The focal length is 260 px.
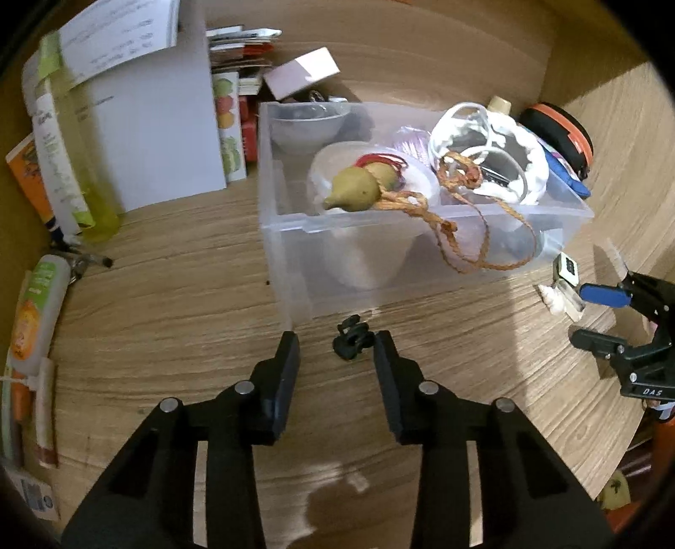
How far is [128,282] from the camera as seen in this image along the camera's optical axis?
14.8 cm

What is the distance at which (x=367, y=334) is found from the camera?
5.10 inches

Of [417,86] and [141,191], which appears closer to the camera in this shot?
[141,191]

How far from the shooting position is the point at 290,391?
0.090 metres

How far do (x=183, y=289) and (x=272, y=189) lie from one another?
0.108m

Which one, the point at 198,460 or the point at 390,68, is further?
the point at 390,68

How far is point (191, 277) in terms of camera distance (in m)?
0.158

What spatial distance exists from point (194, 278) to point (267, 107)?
0.452 feet

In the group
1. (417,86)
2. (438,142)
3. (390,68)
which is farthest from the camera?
(417,86)

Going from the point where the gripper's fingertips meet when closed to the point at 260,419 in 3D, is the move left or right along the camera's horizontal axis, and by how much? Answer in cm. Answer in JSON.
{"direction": "left", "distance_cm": 2.3}

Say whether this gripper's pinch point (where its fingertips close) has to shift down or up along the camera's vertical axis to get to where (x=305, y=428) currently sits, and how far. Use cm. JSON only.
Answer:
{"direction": "down", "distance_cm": 4.0}

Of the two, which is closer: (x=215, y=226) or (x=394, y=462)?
(x=394, y=462)

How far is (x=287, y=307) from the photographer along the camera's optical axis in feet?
0.408

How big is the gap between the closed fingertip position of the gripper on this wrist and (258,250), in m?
0.089

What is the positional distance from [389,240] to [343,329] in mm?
55

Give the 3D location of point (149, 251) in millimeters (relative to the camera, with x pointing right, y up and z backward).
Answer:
(-151, 17, -168)

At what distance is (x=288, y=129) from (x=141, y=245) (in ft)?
0.520

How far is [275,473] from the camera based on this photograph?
0.092 m

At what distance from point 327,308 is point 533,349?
148mm

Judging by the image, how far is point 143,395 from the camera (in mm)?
104

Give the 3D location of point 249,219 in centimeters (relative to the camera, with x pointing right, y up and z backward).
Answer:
(-7.1, 4.3, -19.8)

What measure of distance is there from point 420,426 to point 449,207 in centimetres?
8.3

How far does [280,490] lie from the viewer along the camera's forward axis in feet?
0.284

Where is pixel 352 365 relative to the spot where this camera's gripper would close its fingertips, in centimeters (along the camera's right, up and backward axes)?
(0.8, -1.4, -0.1)

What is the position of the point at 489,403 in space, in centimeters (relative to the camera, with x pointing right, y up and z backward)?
(8.7, -7.5, -11.7)

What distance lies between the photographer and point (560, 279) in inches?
6.74

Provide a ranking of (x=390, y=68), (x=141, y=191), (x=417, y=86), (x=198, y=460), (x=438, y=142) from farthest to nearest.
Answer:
1. (x=417, y=86)
2. (x=390, y=68)
3. (x=141, y=191)
4. (x=438, y=142)
5. (x=198, y=460)
